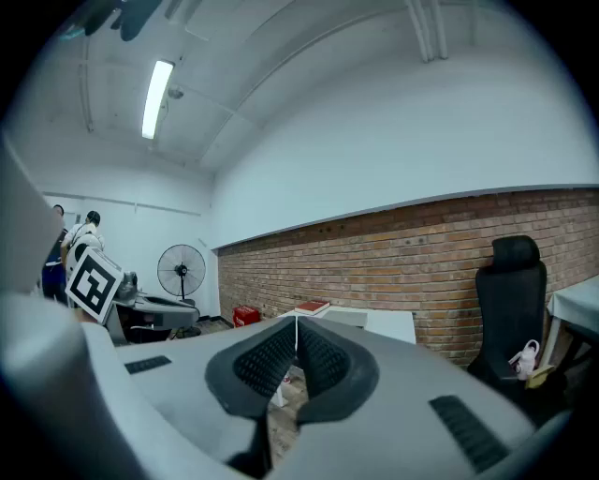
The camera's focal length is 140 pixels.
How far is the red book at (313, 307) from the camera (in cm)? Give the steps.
Physical size ≈ 21.8 cm
Opposite edges: (295, 307), (326, 307)
Size in the image = 326 − 295 = 31 px
Depth = focal length × physical size / size in the image = 140 × 21.8 / 31 = 98.5 cm
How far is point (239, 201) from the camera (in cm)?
177.8
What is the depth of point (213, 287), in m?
2.320
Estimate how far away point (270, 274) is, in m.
1.480
